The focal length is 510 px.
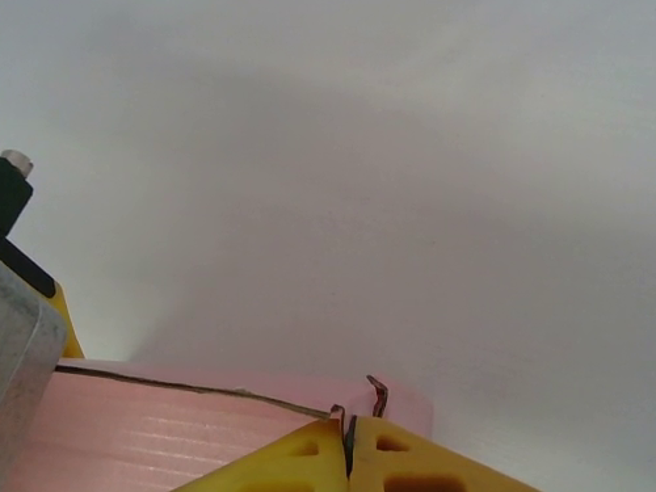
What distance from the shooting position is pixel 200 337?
0.799 feet

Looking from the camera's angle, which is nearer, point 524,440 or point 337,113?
point 524,440

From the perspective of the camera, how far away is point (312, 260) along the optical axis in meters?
0.24

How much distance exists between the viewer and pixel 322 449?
0.08m

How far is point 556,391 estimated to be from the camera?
19.2 centimetres

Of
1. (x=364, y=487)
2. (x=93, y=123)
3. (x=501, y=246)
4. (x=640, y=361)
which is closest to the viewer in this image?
(x=364, y=487)

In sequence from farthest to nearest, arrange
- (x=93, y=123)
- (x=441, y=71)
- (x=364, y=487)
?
(x=93, y=123)
(x=441, y=71)
(x=364, y=487)

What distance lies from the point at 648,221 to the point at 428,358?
105 mm

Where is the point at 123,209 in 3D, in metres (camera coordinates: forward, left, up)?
(0.282, 0.111, 0.020)

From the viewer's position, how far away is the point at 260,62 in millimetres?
288

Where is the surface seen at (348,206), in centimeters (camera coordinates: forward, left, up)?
(24.3, -1.0, 1.9)

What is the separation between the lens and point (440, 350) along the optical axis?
0.21 m

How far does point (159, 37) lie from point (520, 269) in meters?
0.25

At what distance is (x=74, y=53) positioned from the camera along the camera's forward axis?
337 mm

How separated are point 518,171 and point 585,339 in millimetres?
77

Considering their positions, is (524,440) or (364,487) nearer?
(364,487)

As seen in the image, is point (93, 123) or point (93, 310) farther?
point (93, 123)

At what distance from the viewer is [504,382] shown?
199 mm

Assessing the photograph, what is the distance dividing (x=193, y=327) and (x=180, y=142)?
0.10 m

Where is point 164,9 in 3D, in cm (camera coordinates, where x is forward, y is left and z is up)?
(32.5, 10.2, 14.8)

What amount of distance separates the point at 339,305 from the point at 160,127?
0.495 feet

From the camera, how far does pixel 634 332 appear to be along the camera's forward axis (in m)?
0.19

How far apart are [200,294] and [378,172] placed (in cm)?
10.5
